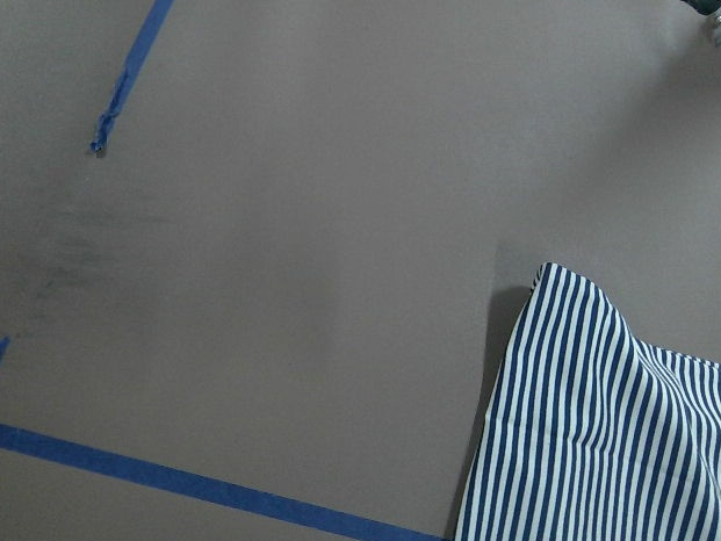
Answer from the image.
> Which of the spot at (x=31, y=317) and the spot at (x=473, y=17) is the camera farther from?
The spot at (x=473, y=17).
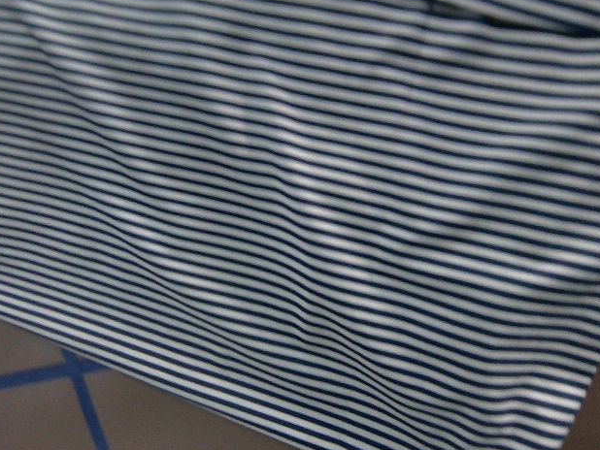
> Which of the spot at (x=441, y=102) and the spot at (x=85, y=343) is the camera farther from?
The spot at (x=85, y=343).
